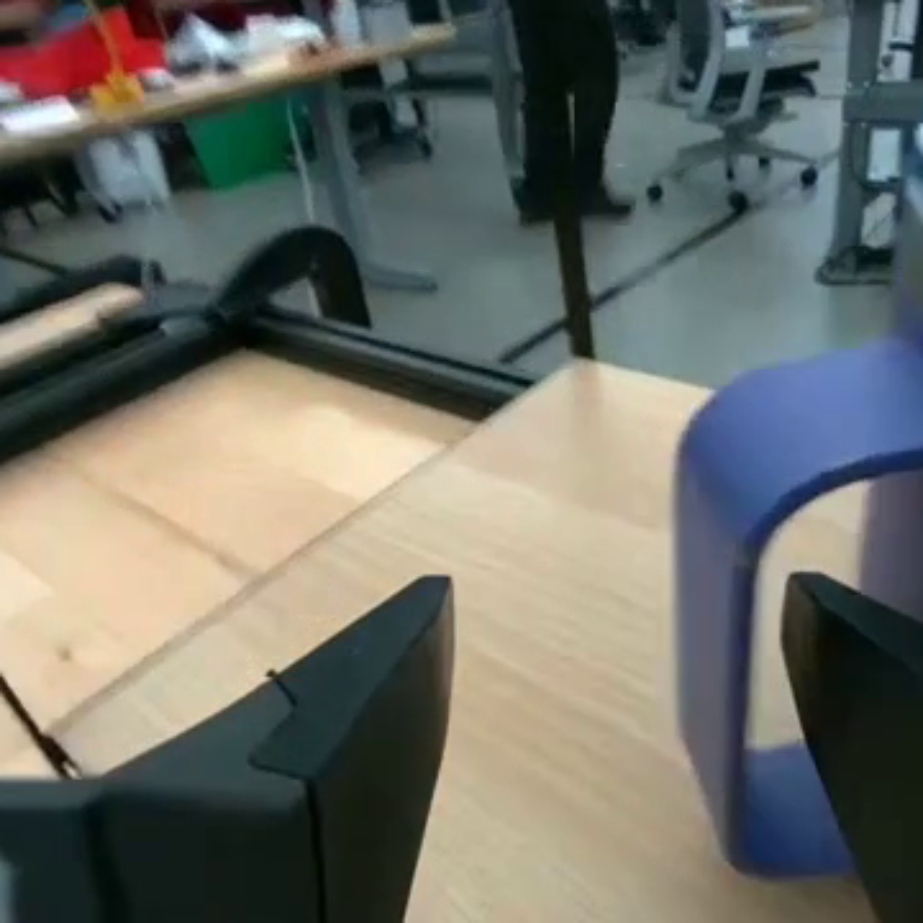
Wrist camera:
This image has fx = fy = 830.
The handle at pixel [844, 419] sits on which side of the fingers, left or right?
The handle at pixel [844, 419]? right.

